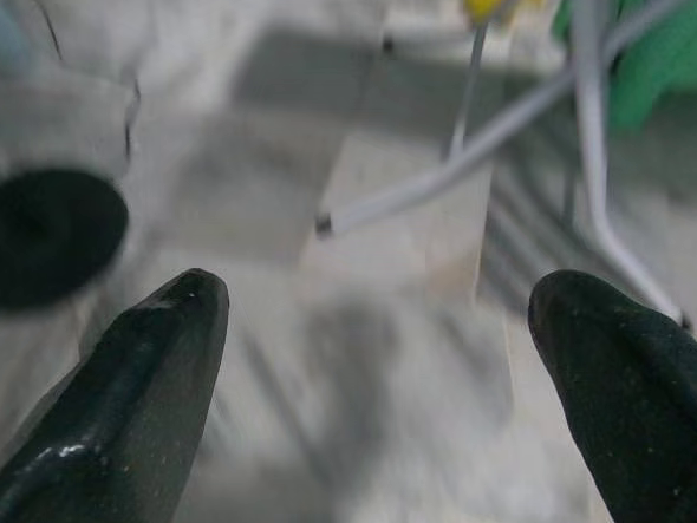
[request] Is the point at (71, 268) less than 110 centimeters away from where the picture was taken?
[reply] Yes.
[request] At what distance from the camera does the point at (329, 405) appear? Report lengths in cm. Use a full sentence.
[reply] The camera sees the point at (329, 405) at a depth of 69.3 centimeters.
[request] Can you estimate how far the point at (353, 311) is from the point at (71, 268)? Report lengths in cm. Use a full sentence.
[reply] The segment joining the point at (71, 268) and the point at (353, 311) has a length of 47.5 centimeters.
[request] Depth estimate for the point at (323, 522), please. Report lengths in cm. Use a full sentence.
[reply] Seen from the camera, the point at (323, 522) lies at a depth of 62.8 centimeters.
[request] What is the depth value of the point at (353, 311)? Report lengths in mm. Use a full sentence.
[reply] From the viewpoint of this photo, the point at (353, 311) is 761 millimeters away.
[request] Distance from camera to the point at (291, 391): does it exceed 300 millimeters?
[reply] Yes.
